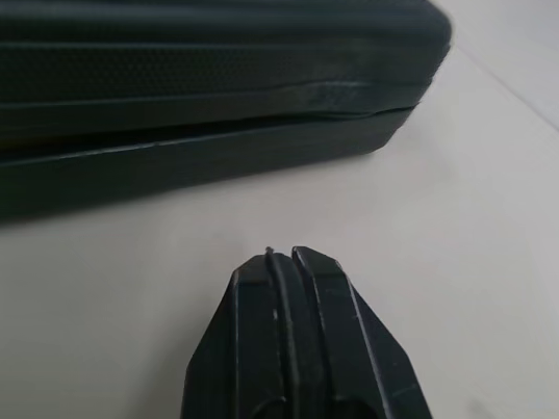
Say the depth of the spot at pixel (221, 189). Maybe 5.0 in.
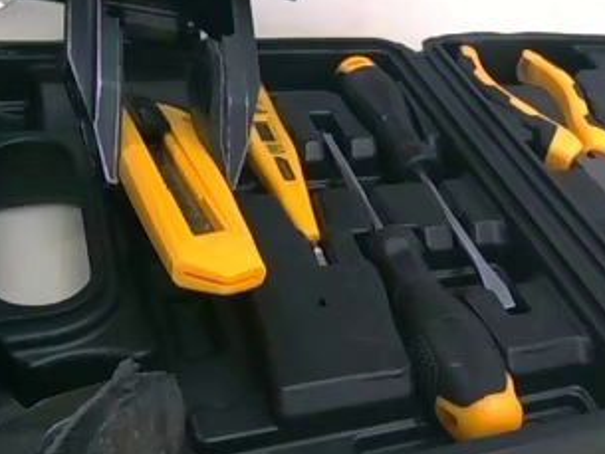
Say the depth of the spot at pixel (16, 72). Maybe 12.2 in.
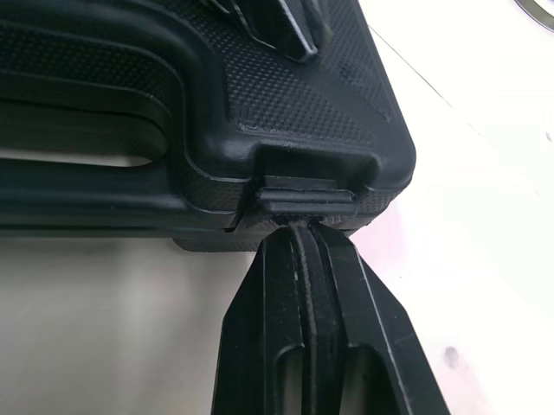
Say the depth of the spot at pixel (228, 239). Maybe 4.1 in.
